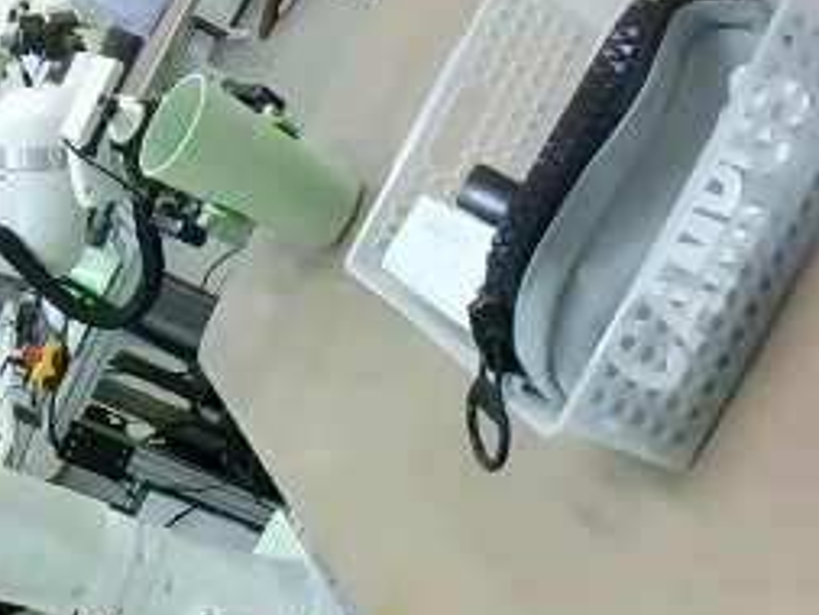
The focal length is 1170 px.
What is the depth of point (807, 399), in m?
0.42
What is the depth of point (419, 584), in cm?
62.5
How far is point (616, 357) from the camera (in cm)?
43.5
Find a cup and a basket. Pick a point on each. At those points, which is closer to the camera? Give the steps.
Cup: at (215, 150), depth ≈ 89.1 cm
Basket: at (775, 160), depth ≈ 43.3 cm
Depths: 43.3 < 89.1
Closer: basket
